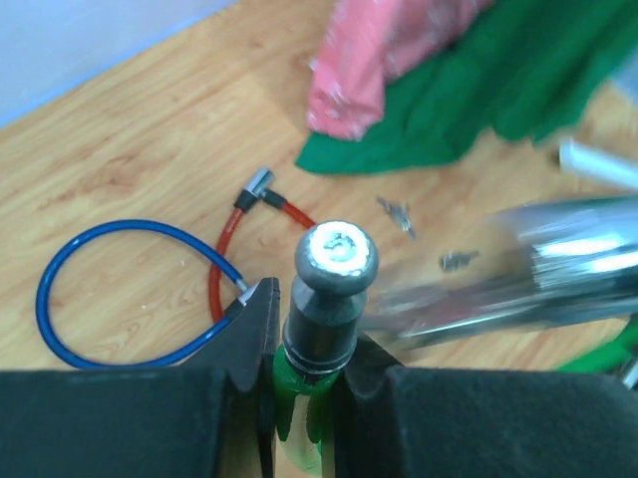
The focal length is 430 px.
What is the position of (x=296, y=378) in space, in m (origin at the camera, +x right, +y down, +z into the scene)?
(-0.004, 0.027, 0.082)

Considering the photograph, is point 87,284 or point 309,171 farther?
point 309,171

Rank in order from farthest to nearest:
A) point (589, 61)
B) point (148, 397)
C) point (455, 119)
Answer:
point (455, 119), point (589, 61), point (148, 397)

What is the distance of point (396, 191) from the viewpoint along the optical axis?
1.859ft

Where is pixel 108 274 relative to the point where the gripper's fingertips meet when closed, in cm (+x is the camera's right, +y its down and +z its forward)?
(-23.6, 2.0, 33.4)

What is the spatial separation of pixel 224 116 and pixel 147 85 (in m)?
0.118

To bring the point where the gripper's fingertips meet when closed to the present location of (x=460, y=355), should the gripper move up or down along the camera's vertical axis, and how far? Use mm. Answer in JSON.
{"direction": "down", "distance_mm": 113}

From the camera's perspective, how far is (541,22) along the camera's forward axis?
48.9 cm

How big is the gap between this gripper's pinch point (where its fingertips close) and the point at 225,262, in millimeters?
348

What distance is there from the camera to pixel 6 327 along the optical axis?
1.471 feet

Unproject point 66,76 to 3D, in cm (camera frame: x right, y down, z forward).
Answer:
(-33.3, -21.4, 55.5)

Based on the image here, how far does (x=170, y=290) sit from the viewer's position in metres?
0.484

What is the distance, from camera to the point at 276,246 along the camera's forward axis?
519 millimetres

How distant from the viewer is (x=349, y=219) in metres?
0.544

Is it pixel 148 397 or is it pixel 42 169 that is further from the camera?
pixel 42 169

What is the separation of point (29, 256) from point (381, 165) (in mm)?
438

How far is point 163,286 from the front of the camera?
48.5 centimetres

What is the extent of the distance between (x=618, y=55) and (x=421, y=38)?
0.727 ft

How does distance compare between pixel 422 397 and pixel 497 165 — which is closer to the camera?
pixel 422 397

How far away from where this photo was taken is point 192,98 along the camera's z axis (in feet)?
1.918

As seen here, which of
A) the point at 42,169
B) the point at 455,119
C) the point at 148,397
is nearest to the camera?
the point at 148,397

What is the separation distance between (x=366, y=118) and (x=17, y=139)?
1.456 feet

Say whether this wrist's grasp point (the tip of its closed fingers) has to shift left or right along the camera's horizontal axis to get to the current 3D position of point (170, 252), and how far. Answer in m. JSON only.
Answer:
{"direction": "left", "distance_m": 0.170}

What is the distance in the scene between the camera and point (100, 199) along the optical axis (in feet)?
1.689

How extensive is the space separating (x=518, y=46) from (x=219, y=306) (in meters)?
0.472

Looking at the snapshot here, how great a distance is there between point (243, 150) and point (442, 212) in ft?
0.888

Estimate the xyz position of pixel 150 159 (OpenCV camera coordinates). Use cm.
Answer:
(-21.6, -10.1, 54.3)
